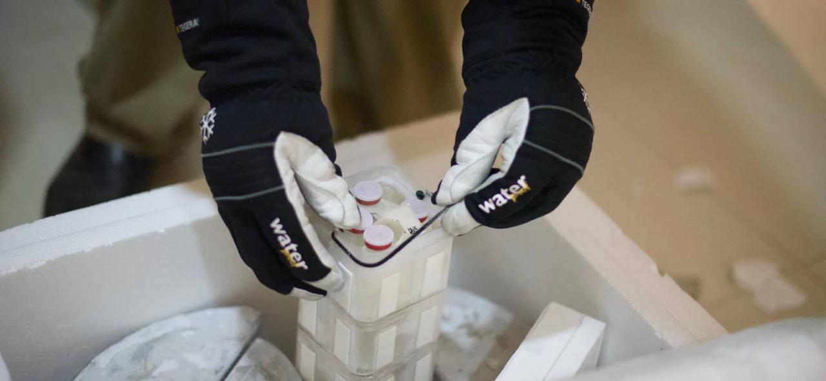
In reality, the clear plastic container at (x=401, y=268) is 12.9 centimetres wide.
Between the black elastic cord and the dark shoe, the more distant from the lens is the dark shoe.
A grasp on the dark shoe requires a jaw opening of about 9.9 centimetres.
The clear plastic container at (x=401, y=268) appears at a camera distance of 80.4 centimetres.
